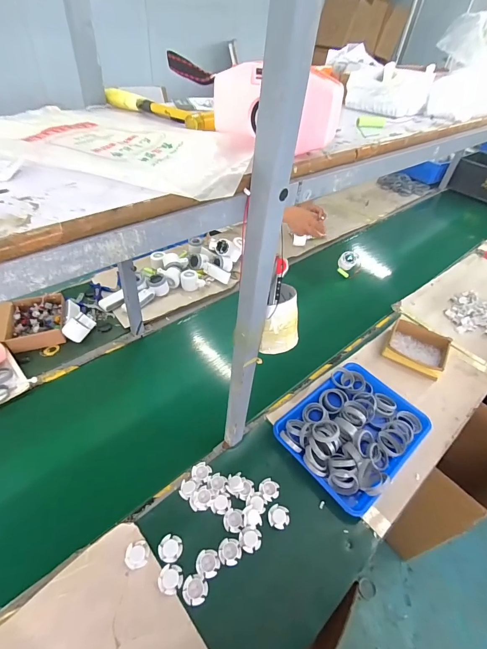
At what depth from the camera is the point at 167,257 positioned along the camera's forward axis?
1133 mm

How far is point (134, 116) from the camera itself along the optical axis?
548 millimetres

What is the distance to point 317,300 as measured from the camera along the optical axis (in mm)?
1164

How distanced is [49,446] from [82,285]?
0.499 metres

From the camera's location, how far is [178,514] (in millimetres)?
626

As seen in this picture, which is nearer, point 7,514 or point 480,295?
point 7,514

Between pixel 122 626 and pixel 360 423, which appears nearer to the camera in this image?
pixel 122 626

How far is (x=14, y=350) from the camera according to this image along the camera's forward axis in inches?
33.47

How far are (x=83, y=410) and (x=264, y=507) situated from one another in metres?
0.517

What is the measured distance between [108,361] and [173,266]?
387 mm

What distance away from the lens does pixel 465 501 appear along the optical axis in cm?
90.4

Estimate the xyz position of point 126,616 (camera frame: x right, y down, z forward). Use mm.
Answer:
(-187, 465, 525)

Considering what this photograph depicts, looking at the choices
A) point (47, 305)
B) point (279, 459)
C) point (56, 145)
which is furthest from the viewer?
point (47, 305)

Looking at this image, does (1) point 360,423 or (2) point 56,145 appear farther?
(1) point 360,423

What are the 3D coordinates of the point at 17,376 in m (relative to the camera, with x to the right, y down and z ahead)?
(-0.545, 0.125, 0.796)

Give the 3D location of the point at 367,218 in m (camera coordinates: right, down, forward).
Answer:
(0.598, -0.510, 1.587)

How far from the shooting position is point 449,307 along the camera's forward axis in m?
1.130

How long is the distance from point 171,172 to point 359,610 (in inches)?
56.02

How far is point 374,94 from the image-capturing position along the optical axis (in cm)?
66.6

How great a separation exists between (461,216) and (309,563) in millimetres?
1951

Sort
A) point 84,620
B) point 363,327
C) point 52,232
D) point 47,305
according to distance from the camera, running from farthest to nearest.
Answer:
point 363,327 → point 47,305 → point 84,620 → point 52,232

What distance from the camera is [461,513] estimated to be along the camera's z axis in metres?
0.930

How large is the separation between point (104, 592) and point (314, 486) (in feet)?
1.362
